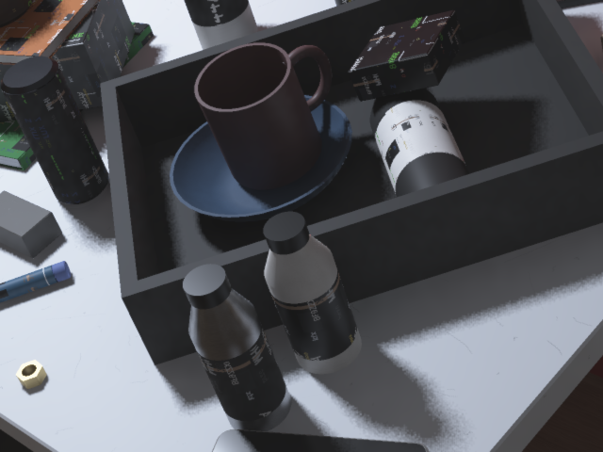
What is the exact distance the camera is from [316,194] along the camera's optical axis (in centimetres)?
112.1

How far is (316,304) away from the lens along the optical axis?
961 mm

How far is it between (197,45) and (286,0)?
10.5 centimetres

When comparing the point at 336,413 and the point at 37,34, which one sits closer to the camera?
the point at 336,413

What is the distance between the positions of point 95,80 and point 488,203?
462mm

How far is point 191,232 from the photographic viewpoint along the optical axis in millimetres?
1166

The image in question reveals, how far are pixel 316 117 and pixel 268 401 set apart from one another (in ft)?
1.07

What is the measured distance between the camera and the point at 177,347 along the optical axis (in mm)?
1053

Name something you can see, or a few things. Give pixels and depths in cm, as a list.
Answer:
- block (25,225): 119.6 cm
- mug (268,125): 111.6 cm

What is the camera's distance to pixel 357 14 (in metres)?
1.23

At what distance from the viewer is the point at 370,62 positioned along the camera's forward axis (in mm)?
1125

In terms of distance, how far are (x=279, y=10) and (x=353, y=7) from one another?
19.0cm

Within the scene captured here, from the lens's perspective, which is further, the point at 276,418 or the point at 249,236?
the point at 249,236

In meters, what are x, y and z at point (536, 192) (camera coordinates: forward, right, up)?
(1.018, 0.175, 0.025)

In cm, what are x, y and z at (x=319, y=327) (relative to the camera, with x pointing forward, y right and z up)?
(97.4, 1.3, -7.2)

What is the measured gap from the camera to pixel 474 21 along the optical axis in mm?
1255

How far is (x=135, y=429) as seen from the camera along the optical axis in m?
1.01

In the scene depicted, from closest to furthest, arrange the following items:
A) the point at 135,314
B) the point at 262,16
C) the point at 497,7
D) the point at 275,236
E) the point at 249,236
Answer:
the point at 275,236
the point at 135,314
the point at 249,236
the point at 497,7
the point at 262,16
